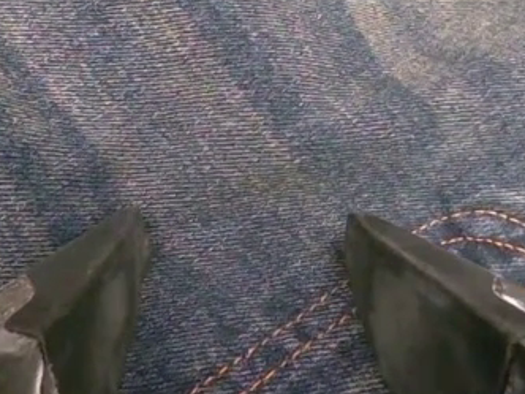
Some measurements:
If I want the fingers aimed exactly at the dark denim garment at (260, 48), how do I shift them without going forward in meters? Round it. 0.01 meters right; 0.04 meters up
